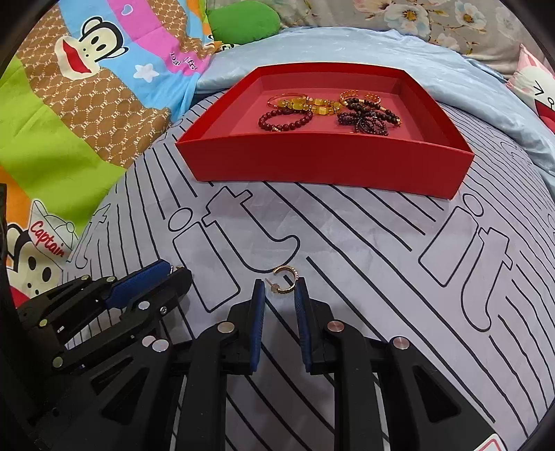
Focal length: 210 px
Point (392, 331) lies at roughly 4.0 inches from the camera.
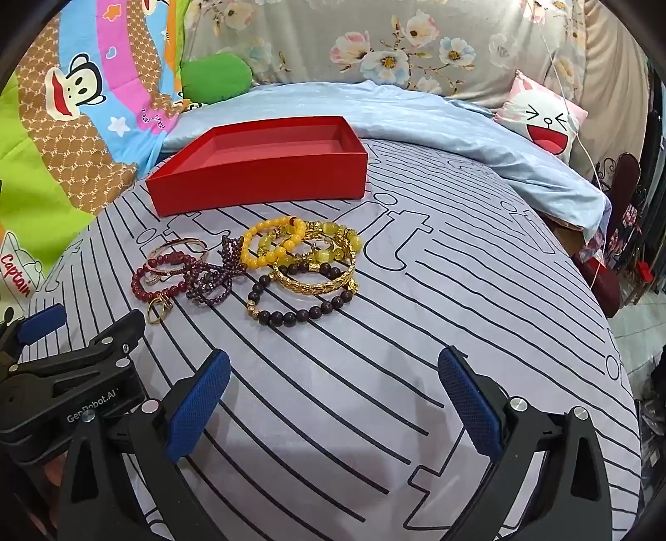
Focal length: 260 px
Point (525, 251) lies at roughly 8.3 inches from the camera.
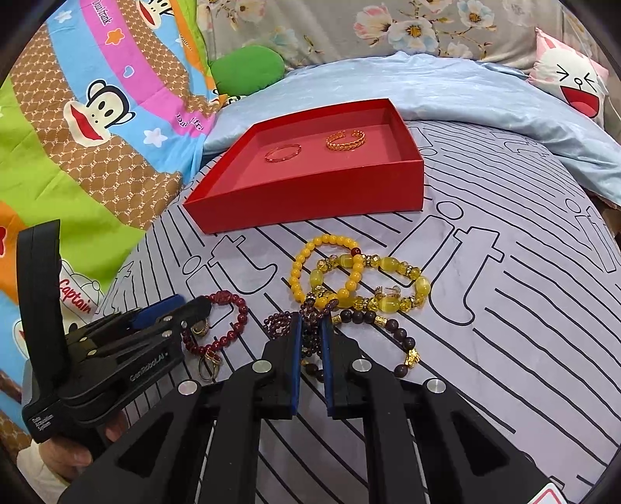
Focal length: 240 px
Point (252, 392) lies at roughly 2.6 inches from the camera.
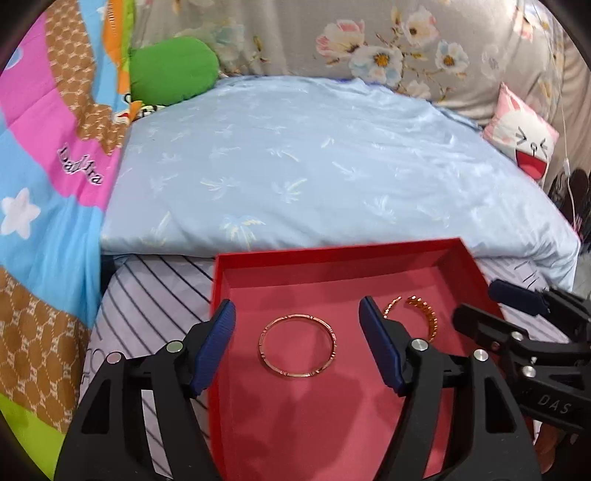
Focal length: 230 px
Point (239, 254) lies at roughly 6.6 inches from the camera.
